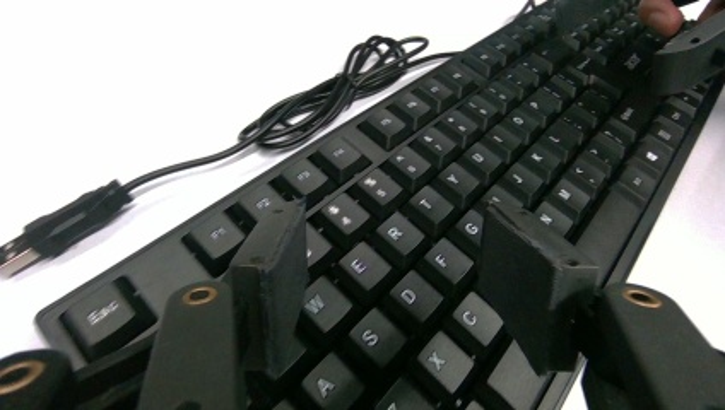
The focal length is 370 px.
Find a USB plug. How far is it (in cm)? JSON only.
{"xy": [52, 234], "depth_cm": 12.8}
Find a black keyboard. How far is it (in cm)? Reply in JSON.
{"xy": [529, 127], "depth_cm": 18.0}
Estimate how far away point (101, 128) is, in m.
0.170
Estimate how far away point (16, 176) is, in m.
0.149
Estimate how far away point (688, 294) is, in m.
0.159
